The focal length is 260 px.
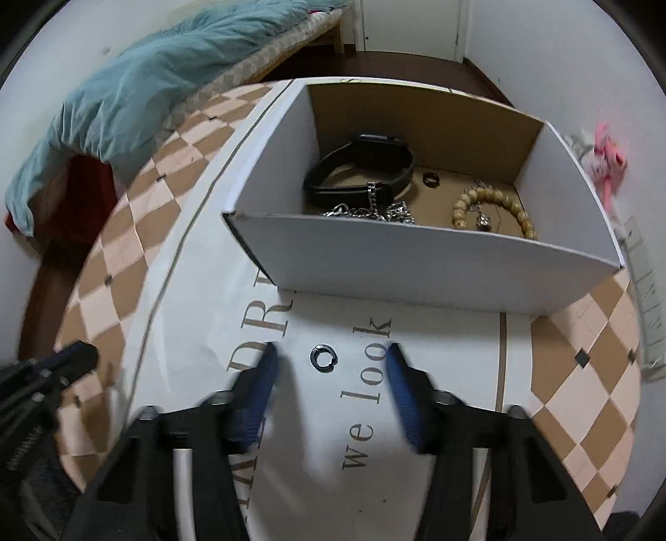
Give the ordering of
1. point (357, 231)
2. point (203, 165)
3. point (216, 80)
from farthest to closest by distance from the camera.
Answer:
1. point (216, 80)
2. point (203, 165)
3. point (357, 231)

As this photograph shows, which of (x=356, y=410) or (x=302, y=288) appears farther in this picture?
(x=302, y=288)

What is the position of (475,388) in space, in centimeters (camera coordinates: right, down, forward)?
(7.7, 5.6, 11.3)

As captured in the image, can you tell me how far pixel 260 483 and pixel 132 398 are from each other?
4.15 inches

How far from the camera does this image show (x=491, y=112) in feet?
0.39

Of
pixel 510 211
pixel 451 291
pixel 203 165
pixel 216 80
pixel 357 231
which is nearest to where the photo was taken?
pixel 357 231

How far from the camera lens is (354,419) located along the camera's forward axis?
114 millimetres

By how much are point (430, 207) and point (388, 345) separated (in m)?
0.10

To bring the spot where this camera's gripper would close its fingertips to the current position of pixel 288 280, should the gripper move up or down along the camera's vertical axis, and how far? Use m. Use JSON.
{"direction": "up", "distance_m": 0.038}

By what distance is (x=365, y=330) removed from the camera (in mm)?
133

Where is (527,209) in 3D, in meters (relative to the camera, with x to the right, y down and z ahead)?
(0.152, -0.056, 0.150)

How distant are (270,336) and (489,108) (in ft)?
0.66

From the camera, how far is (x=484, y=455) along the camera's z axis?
97 millimetres

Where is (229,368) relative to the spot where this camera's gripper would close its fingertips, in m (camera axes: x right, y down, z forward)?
(-0.058, 0.012, 0.000)

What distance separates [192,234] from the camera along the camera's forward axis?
17.4 cm

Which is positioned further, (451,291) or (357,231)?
(451,291)

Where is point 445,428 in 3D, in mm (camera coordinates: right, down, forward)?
(33, 42, 60)

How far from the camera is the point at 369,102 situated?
0.14m

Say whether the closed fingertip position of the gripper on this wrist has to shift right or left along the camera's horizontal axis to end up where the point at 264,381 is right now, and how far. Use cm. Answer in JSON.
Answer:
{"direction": "left", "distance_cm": 2.7}

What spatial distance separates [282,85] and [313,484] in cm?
43.0

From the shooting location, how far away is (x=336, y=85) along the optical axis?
130mm

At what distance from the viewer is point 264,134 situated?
103 mm

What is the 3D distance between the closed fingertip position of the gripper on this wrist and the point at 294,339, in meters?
0.02

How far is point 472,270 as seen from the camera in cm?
9.2

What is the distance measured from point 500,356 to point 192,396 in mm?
179

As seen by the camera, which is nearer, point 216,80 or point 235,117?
point 235,117
